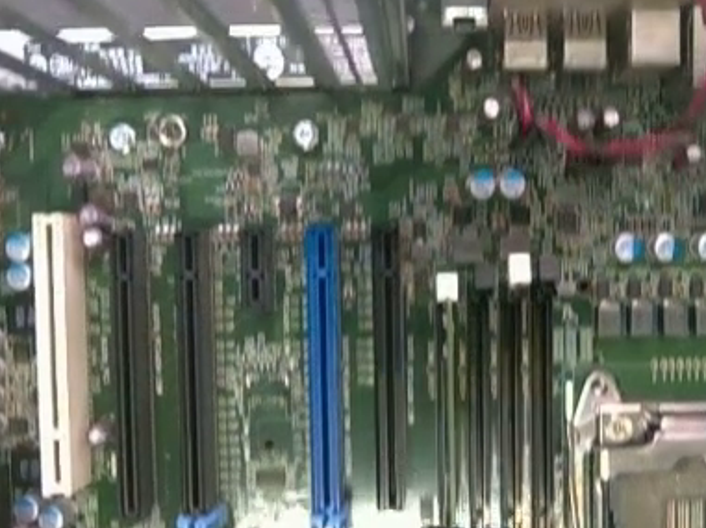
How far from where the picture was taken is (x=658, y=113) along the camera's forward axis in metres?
0.229

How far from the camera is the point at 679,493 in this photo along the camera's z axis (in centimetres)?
22.6

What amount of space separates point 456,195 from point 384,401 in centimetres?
7.0

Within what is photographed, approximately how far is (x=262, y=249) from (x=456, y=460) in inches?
3.63

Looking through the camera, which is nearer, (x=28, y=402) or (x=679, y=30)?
(x=679, y=30)

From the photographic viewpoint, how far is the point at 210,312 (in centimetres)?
24.2

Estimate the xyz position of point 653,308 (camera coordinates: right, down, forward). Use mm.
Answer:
(97, 14, 227)

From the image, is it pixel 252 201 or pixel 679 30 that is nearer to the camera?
pixel 679 30

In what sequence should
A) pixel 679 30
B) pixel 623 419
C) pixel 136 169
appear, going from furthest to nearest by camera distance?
pixel 136 169 → pixel 623 419 → pixel 679 30

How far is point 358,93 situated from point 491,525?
14.7 cm

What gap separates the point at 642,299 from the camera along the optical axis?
22.9cm

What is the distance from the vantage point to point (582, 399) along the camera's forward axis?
23.1 cm

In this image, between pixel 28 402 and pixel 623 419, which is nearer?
pixel 623 419

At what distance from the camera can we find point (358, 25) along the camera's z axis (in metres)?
0.169

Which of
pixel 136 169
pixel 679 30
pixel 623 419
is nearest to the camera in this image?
pixel 679 30

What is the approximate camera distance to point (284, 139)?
0.241 metres

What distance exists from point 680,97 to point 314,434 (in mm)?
160

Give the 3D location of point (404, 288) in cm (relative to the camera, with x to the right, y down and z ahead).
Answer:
(1.7, 0.8, 23.7)

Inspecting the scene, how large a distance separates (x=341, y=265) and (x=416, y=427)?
0.190 ft

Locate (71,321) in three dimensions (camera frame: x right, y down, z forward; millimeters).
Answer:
(-87, 18, 238)

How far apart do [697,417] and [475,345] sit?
0.249 feet

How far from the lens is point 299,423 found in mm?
241

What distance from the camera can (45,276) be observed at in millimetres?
234
